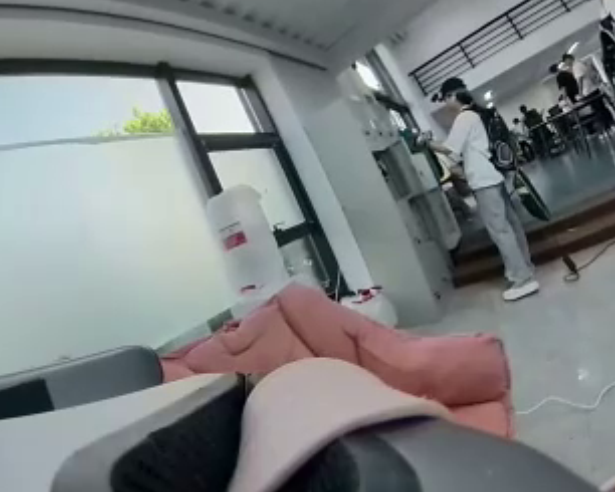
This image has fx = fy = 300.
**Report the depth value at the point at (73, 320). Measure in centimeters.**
114.5

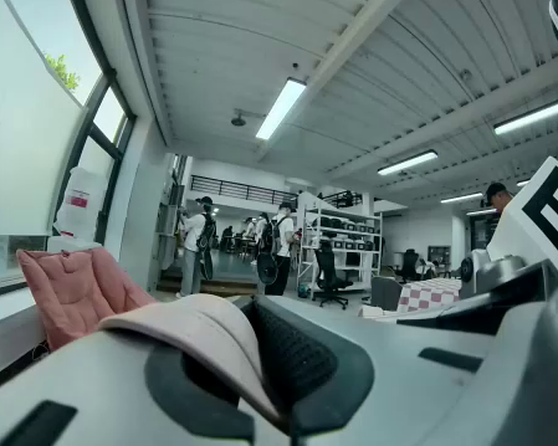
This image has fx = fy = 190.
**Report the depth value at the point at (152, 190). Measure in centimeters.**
212.6

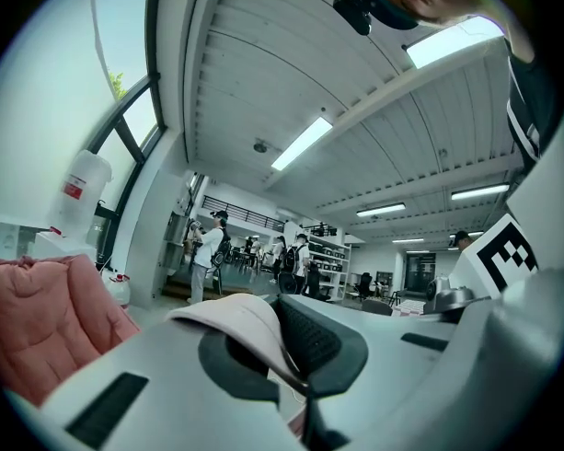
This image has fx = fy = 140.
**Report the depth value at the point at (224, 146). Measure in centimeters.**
241.1

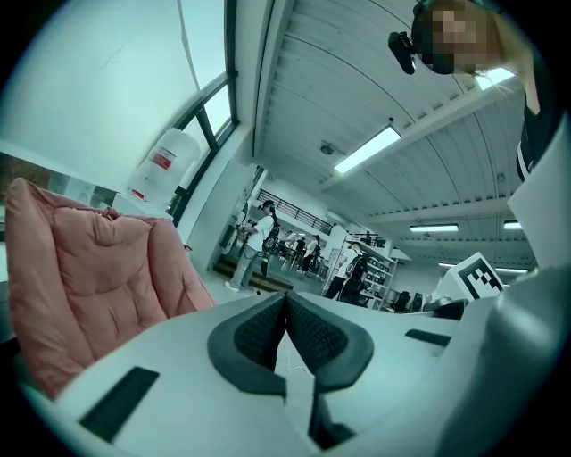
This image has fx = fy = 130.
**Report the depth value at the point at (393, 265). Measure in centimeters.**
368.2

